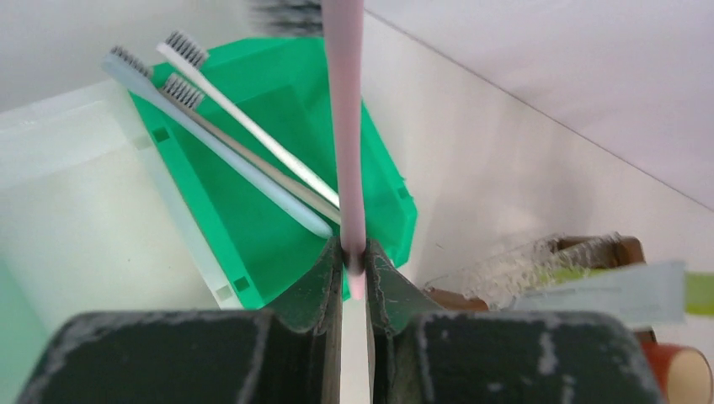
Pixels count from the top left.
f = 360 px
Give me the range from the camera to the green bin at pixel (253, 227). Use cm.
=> ~27.1 cm
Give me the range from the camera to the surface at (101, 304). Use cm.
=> ~23.5 cm
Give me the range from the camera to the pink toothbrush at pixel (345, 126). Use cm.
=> ~9.4 cm
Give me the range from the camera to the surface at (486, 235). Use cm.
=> ~35.0 cm
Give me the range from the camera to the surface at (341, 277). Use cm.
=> ~10.0 cm
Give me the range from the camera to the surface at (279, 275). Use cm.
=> ~27.5 cm
